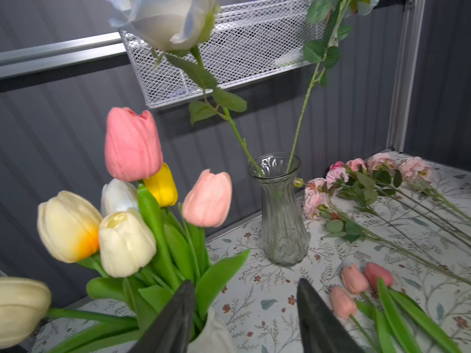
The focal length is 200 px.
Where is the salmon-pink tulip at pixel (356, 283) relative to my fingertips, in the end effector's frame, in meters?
right: 0.19 metres, down: 0.22 metres, forward: 0.16 metres
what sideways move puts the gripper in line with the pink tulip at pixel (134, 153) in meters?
left: 0.07 metres
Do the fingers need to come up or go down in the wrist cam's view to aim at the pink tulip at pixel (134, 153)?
up
